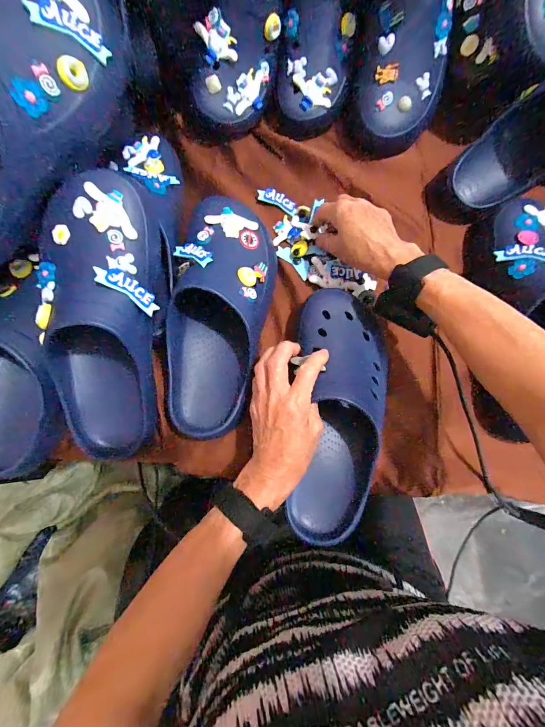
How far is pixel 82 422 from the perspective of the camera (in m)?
0.38

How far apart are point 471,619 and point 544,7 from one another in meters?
0.60

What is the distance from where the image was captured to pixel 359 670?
0.658 ft

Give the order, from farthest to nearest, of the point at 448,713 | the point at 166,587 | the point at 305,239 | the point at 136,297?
the point at 305,239
the point at 136,297
the point at 166,587
the point at 448,713

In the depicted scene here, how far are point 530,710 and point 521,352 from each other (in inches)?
8.00

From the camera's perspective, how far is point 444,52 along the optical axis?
0.42 metres

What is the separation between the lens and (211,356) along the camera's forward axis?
1.350ft

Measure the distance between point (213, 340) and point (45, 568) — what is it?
2.406 ft

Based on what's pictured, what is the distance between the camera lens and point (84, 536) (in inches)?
30.07

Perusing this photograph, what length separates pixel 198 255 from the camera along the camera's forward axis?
37.8cm

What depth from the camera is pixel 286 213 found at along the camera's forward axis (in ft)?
1.55

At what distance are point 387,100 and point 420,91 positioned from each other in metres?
0.05

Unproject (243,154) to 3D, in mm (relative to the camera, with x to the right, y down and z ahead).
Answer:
(-44, -318, 494)

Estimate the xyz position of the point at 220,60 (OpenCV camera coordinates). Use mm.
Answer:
(-67, -393, 420)

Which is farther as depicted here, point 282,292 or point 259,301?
point 282,292

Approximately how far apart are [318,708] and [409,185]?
57.8 cm

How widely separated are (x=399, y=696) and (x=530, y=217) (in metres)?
0.49

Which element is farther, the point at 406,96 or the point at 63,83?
the point at 406,96

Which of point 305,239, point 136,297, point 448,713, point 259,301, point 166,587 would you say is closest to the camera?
point 448,713

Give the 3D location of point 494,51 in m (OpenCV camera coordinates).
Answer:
(0.280, -0.393, 0.408)

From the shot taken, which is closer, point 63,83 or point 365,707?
point 365,707

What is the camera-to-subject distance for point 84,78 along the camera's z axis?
0.29 metres

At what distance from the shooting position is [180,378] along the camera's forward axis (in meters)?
0.40
